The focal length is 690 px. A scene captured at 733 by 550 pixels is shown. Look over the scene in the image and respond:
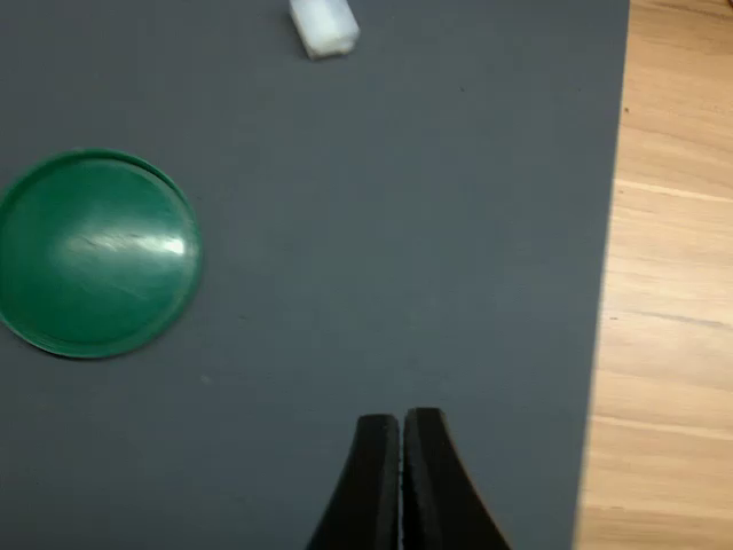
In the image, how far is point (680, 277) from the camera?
319 mm

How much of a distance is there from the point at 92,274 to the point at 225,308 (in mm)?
55

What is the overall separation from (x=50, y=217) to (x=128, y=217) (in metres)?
0.031

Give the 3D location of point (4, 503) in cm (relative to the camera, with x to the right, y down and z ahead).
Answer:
(-14.1, 8.9, 27.4)

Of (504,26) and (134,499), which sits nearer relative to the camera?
(134,499)

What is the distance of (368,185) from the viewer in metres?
0.309

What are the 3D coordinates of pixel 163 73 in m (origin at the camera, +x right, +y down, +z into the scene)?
(-0.090, -0.089, 0.310)

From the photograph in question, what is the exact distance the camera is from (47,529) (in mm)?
274

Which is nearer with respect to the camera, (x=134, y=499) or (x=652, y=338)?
(x=134, y=499)

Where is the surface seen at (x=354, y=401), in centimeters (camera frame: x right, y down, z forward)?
(-0.5, 5.3, 29.3)

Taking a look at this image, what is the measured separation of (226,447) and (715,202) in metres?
0.246

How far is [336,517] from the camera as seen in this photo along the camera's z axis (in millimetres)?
132

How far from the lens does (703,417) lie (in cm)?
30.8

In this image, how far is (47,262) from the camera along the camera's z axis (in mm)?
286

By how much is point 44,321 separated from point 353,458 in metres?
0.185

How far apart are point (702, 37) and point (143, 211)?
276 mm

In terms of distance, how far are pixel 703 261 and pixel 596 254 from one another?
5.2 centimetres

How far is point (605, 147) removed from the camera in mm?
324

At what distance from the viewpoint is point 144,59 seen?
1.017 ft

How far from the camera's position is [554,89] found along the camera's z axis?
0.326 m

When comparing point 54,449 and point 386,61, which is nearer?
point 54,449
